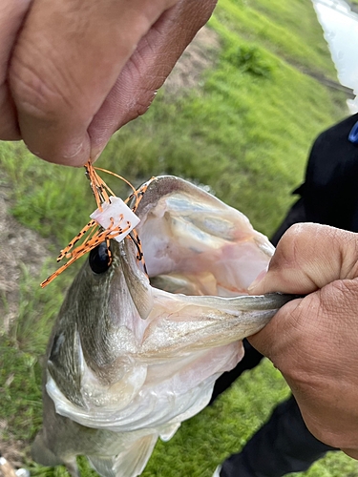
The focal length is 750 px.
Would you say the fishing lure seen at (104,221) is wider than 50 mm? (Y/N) N.
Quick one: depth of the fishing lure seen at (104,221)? 26 cm.
